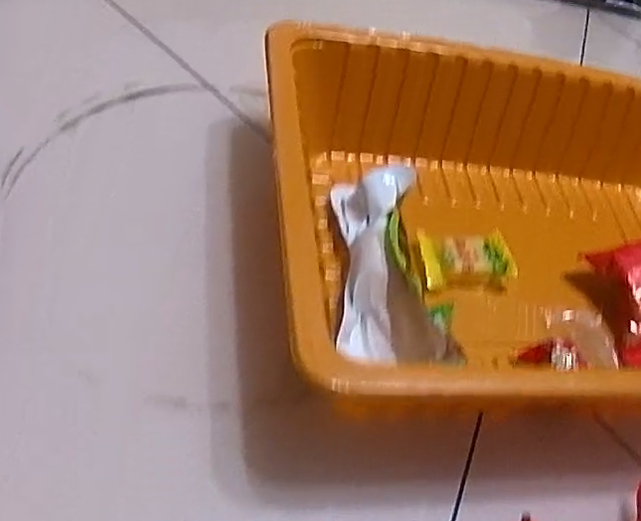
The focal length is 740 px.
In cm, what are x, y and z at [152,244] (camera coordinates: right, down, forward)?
(-7.9, -0.9, 34.3)

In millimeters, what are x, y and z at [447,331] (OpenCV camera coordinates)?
(53, 29, 306)

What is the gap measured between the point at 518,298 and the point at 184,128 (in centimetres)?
20.0

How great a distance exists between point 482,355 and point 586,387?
0.09 meters

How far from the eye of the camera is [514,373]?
0.24 metres

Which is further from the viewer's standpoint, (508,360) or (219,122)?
(219,122)

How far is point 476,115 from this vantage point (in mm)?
397

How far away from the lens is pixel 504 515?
28.1 cm

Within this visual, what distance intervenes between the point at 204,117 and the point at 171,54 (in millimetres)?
70

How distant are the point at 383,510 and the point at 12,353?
0.547 feet

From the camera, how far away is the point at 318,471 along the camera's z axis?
11.06 inches

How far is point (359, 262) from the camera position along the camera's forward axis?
327 millimetres

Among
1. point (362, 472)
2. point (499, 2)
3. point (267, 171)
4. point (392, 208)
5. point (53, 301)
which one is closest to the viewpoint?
point (362, 472)

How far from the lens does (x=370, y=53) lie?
1.216 ft

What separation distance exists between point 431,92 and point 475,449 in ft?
0.62

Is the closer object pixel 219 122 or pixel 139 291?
pixel 139 291

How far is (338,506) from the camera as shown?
0.895 feet

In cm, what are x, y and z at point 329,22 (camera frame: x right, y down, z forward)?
(0.4, -16.9, 50.5)

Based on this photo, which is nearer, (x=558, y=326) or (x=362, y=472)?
(x=362, y=472)

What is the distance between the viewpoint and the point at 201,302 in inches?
12.81

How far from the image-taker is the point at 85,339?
0.30 metres

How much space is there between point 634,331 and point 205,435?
0.687 ft

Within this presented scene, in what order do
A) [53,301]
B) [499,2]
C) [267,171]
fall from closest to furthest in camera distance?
[53,301] → [267,171] → [499,2]
